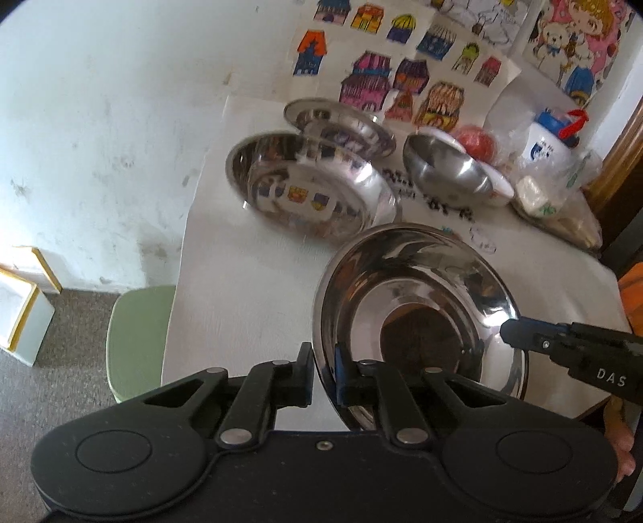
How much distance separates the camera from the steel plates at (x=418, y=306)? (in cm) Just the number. 20.9
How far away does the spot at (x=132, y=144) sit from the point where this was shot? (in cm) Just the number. 42.5
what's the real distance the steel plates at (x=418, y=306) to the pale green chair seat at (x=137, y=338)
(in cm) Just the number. 45.6
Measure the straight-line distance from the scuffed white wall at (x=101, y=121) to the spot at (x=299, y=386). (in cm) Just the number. 56.7
